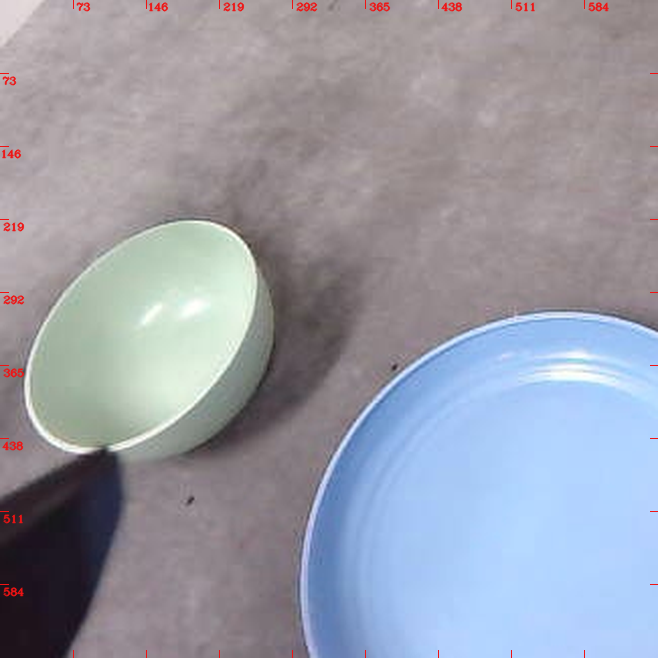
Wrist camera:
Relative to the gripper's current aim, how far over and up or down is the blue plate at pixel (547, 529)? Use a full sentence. Relative to where the gripper currently aims, the blue plate at pixel (547, 529) lies 0.039 m to the right and 0.174 m down.
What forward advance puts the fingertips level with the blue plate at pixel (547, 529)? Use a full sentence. The forward offset of the blue plate at pixel (547, 529) from the gripper's fingertips along the gripper's pointing direction is 0.210 m.
